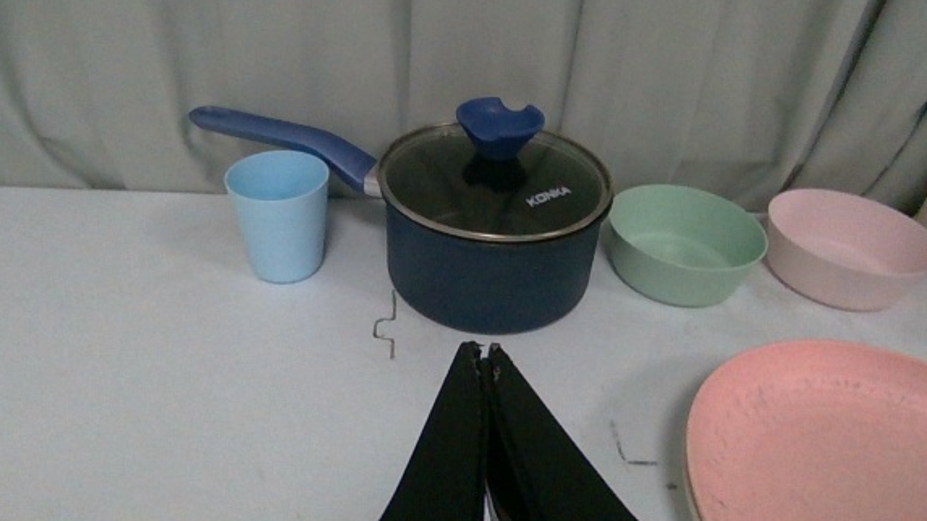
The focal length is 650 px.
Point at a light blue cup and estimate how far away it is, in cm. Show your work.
Position in the image: (277, 186)
Edges: (276, 151), (276, 282)
Span in pixels = 282 - 151 = 131 px
Real span ≈ 10.3 cm
Distance from the camera = focal length × real span / span in pixels = 650 × 10.3 / 131 = 51.1 cm
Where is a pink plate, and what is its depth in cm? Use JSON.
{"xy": [806, 432], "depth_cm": 38.0}
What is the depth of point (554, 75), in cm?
51.3
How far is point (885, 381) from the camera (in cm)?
39.9
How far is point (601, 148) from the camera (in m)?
0.555
